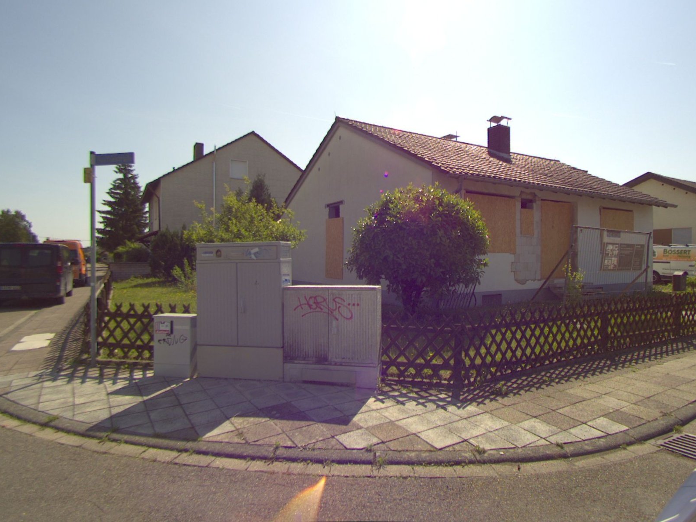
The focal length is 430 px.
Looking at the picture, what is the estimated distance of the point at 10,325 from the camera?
1026 cm

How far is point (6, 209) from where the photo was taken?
54.8m

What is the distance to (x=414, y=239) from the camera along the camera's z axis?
772 centimetres

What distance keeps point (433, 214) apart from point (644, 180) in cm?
2600

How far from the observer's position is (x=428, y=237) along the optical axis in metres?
7.82

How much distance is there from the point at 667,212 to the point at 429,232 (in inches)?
1022

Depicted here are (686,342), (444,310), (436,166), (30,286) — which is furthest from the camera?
(30,286)

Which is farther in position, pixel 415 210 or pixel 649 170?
pixel 649 170

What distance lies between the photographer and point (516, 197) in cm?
1254

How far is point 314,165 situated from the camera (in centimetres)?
1677

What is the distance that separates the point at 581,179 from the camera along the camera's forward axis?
15622mm

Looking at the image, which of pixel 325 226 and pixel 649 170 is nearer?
pixel 325 226

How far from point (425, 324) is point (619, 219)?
1161 centimetres

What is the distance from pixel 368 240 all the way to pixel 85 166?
447cm

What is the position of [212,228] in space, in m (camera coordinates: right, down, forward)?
(-3.13, -0.71, 10.06)

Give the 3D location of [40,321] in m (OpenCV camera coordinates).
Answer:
(-7.38, 1.39, 10.64)

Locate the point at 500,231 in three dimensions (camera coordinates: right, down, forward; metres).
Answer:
(4.37, -0.81, 12.19)

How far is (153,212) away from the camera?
110ft

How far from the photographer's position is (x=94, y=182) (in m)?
5.96

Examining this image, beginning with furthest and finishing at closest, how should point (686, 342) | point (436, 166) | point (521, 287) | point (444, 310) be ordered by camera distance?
point (521, 287) > point (436, 166) > point (444, 310) > point (686, 342)

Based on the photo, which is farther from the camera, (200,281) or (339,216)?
(339,216)

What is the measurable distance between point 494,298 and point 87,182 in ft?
33.0

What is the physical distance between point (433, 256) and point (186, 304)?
14.0ft
